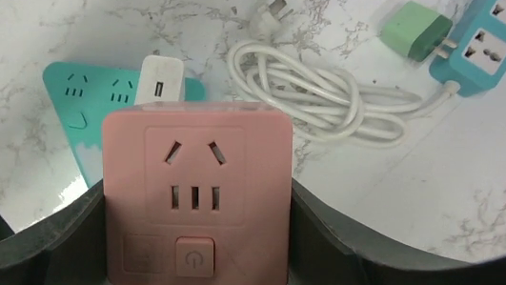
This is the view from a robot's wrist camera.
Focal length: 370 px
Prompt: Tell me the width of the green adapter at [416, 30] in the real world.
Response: Around 5.0 centimeters

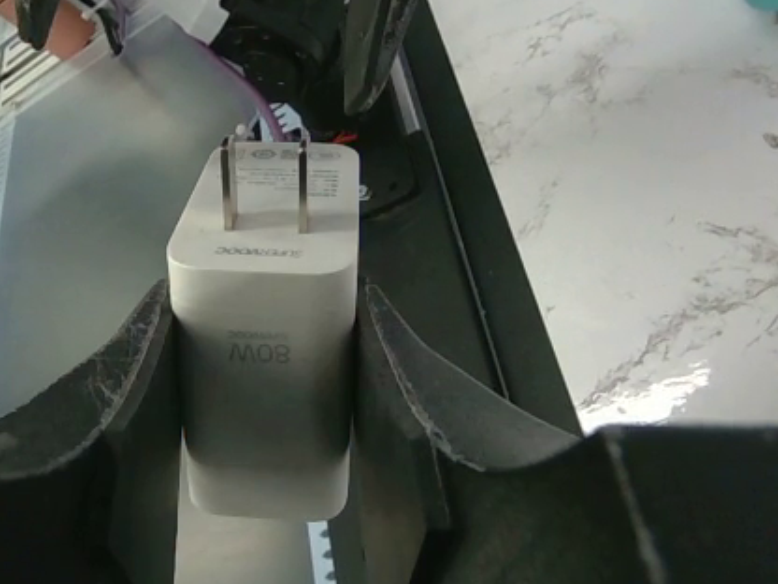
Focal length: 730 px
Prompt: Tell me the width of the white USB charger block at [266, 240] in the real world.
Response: Around 2.8 centimeters

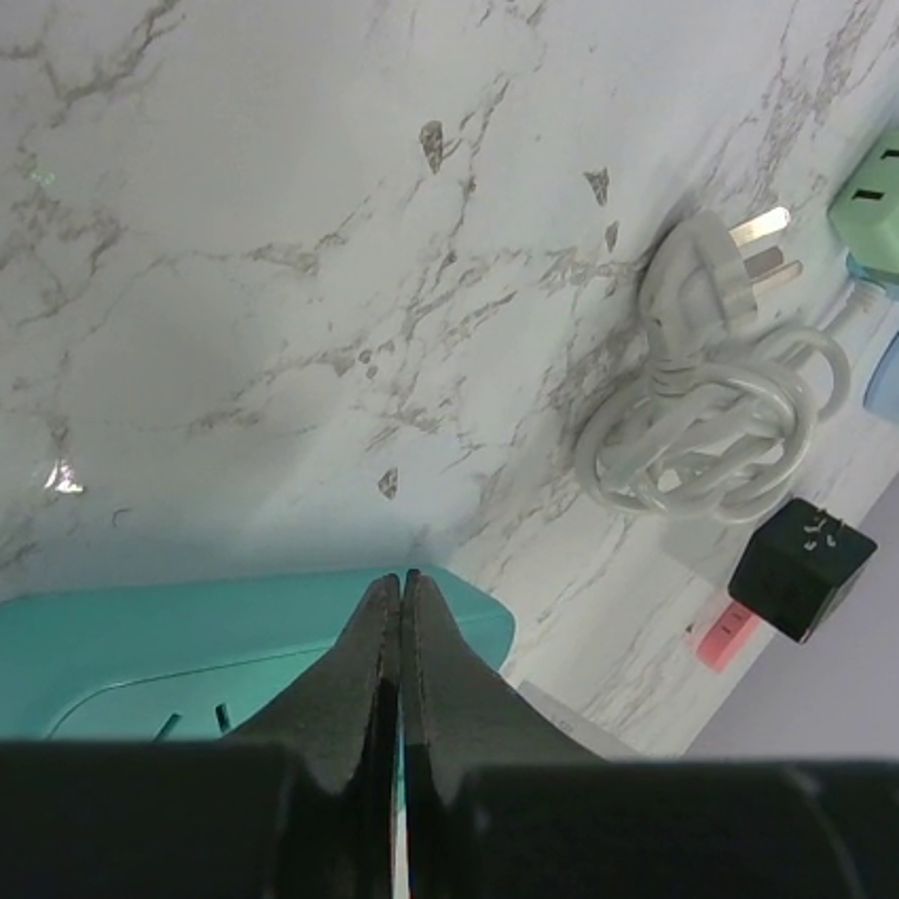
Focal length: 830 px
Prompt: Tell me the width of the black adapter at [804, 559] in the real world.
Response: Around 6.3 centimeters

